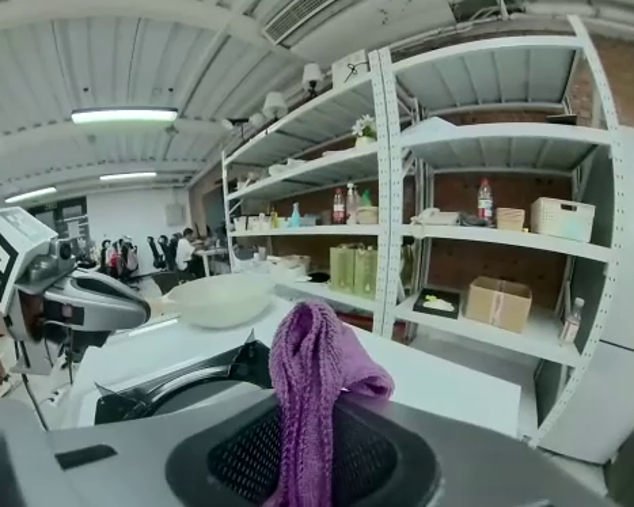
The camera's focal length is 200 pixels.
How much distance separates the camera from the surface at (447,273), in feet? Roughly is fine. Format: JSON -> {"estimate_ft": 5}
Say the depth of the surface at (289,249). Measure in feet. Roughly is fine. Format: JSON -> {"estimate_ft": 9}
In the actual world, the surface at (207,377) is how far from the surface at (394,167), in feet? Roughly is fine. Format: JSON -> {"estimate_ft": 4}
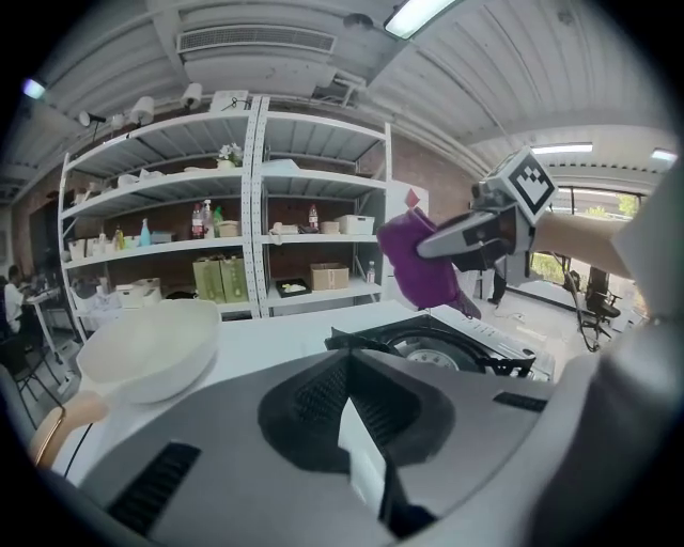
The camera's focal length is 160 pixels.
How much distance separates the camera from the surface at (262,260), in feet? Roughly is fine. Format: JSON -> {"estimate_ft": 3}
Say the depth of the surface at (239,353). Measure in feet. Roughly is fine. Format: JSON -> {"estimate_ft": 1}
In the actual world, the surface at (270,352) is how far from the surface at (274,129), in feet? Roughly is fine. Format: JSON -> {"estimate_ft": 5}
